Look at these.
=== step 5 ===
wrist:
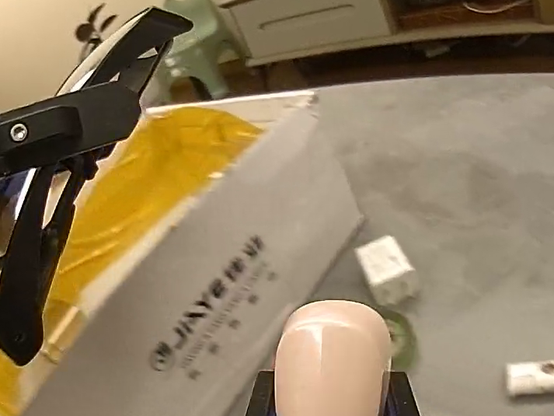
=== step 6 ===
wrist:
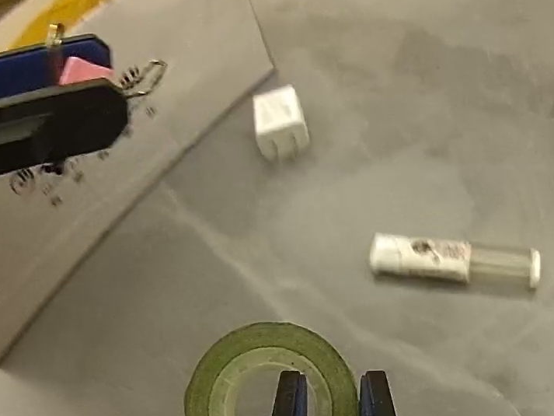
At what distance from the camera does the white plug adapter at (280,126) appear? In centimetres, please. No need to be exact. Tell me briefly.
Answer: The white plug adapter at (280,126) sits about 28cm away.
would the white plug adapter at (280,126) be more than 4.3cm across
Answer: No.
